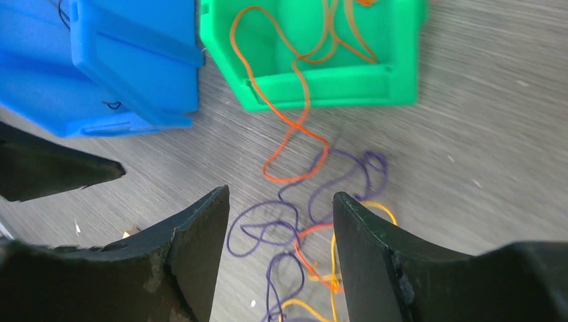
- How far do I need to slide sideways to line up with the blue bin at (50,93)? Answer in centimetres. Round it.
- Left: 22 cm
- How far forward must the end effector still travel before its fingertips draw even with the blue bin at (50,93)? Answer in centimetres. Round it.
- 14 cm
